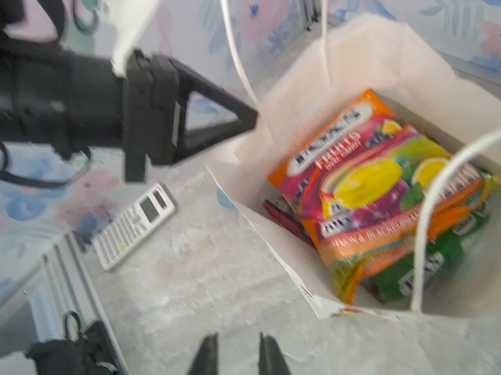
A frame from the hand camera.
longest dimension the white calculator
A rough figure will do. Spell it out.
Answer:
seventeen centimetres
